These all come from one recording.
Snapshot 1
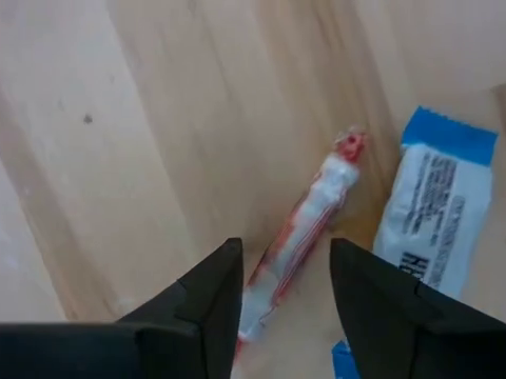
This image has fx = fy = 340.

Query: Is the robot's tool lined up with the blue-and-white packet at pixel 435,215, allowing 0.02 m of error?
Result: no
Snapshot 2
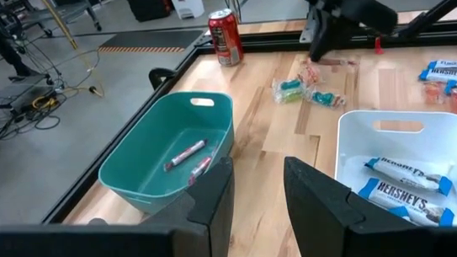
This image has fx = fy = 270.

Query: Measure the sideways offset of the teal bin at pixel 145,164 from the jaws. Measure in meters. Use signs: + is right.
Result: -0.158
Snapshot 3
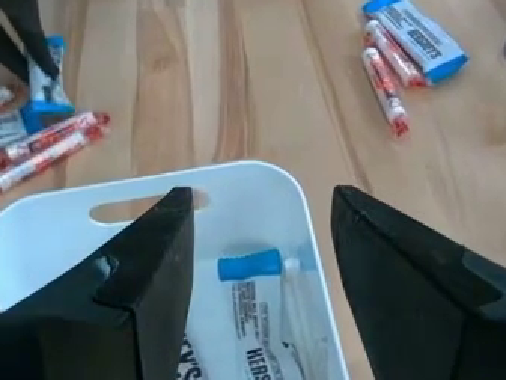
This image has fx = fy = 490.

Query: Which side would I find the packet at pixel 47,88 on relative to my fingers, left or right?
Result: left
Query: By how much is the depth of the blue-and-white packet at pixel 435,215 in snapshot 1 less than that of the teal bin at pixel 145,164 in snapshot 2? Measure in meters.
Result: 0.338
